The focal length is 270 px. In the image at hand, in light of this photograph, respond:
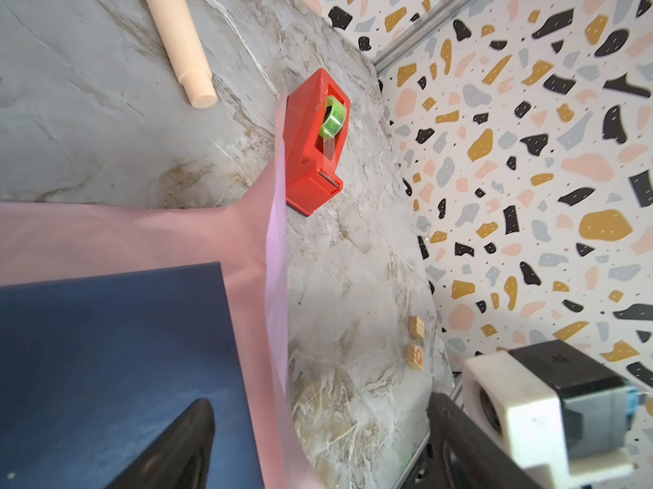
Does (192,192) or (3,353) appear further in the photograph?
(192,192)

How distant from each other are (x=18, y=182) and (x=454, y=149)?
688mm

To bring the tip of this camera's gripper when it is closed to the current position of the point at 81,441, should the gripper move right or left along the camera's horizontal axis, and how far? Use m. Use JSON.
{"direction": "left", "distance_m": 0.096}

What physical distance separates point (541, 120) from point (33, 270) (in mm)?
741

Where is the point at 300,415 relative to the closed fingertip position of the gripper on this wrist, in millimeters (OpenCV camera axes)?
(-25, 108, 180)

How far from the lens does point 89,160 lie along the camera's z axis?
0.195m

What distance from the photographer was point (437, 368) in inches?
21.27

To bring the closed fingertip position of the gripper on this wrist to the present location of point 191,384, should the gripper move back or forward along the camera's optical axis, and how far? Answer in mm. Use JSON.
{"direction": "forward", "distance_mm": 48}

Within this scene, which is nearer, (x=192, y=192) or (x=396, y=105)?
(x=192, y=192)

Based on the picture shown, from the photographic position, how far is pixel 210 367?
0.488ft

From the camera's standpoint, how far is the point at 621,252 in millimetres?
490

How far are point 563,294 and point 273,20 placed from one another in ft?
2.227

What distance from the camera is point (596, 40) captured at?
1.638 ft

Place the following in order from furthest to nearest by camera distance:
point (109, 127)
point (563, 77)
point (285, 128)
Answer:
point (563, 77), point (285, 128), point (109, 127)

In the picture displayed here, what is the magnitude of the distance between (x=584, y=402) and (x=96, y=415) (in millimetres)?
187

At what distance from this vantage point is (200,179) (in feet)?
0.840

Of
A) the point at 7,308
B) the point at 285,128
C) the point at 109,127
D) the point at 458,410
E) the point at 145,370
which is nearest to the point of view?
the point at 458,410

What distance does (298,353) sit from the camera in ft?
0.952

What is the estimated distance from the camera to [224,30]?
1.078 ft

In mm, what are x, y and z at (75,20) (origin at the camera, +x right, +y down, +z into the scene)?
(-190, -158, 213)

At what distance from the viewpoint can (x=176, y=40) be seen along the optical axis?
24.7 centimetres

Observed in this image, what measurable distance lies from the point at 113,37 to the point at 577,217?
0.714 metres

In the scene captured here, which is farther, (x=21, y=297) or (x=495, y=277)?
(x=495, y=277)

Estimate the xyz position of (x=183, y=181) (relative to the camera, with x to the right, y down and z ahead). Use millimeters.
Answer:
(-127, -51, 243)

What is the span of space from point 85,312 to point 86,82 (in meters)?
0.183

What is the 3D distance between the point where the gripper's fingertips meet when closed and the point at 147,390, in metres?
0.089

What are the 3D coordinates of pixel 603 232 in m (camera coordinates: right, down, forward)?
(0.497, -0.020, 0.501)
